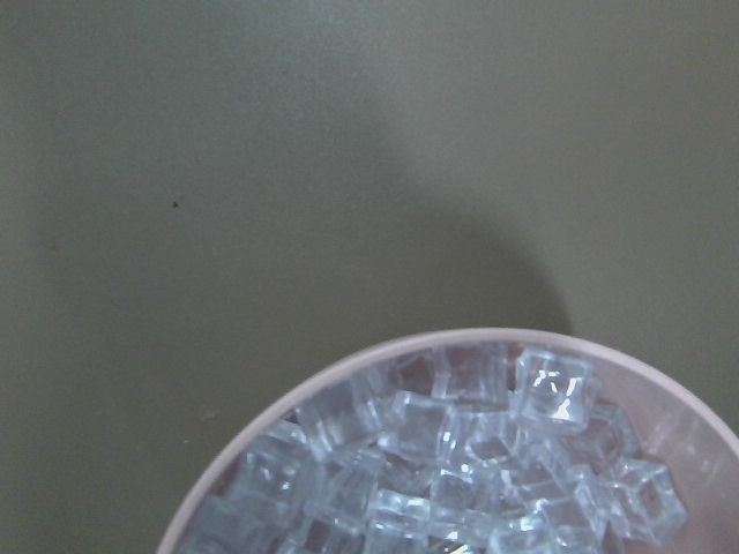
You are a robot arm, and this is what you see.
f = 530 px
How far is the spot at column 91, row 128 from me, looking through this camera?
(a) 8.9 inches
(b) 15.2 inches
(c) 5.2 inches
a
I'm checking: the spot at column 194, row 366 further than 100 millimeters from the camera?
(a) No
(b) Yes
b
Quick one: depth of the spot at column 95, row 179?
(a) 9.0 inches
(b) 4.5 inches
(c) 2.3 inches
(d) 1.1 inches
a
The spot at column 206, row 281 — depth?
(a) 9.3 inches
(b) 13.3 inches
a
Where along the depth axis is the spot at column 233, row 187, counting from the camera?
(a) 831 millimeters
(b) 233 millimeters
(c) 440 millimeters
b
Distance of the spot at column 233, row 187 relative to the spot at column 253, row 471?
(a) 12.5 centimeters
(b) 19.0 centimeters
a
